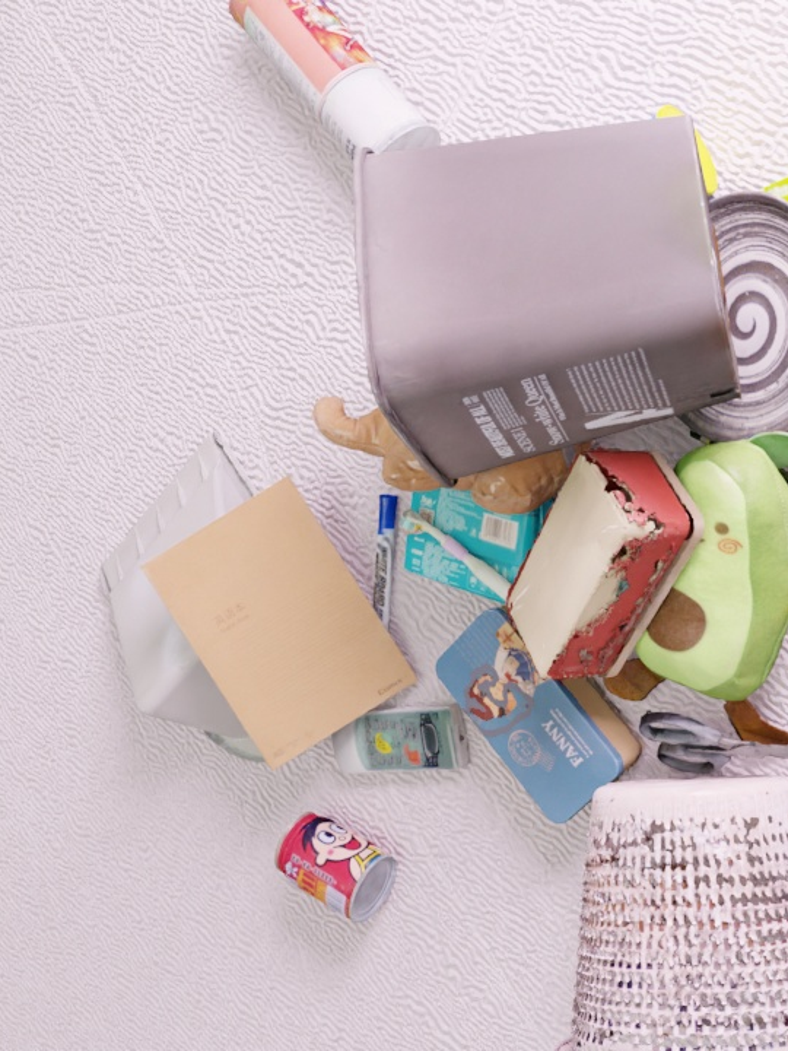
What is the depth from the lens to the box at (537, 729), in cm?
107.3
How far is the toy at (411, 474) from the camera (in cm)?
105.0
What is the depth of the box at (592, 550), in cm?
94.8
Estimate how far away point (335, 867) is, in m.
1.166
